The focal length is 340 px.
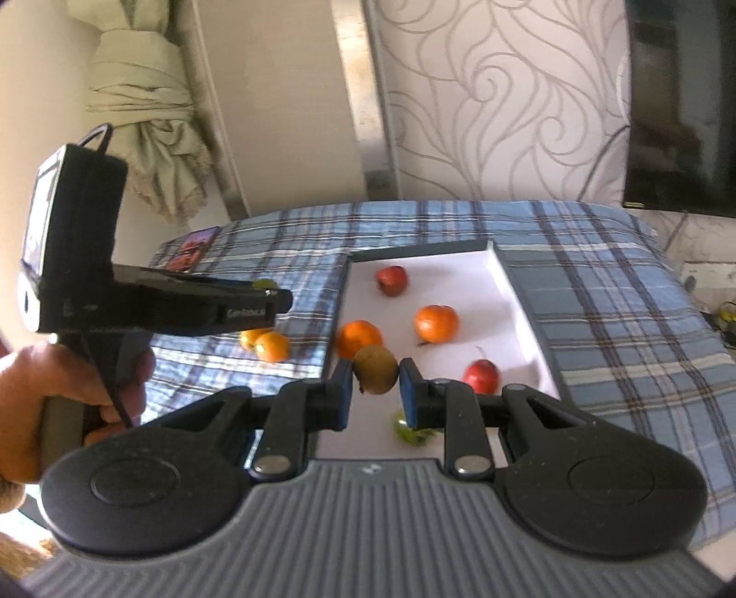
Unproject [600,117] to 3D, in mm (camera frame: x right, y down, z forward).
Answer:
(443, -321, 497)

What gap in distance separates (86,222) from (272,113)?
1.923 ft

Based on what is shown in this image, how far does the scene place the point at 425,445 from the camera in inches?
8.77

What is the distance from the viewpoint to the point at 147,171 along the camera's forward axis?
1.734 feet

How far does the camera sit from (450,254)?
1.287 ft

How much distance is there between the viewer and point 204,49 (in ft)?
1.691

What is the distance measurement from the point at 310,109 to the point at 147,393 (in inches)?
21.13

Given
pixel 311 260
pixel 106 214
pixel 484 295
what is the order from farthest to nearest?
pixel 311 260 > pixel 484 295 > pixel 106 214

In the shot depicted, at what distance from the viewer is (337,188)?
0.660 metres

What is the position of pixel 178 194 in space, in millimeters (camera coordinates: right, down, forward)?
(-405, -183, 613)

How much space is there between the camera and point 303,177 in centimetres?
66.0

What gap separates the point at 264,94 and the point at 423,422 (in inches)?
26.03

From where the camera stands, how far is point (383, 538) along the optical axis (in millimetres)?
39

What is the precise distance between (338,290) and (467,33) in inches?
20.17

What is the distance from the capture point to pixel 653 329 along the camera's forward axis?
26.5 centimetres

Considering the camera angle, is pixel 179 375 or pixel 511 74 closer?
pixel 179 375

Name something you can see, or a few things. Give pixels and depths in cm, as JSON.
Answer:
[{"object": "brown kiwi", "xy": [375, 370], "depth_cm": 13.6}]
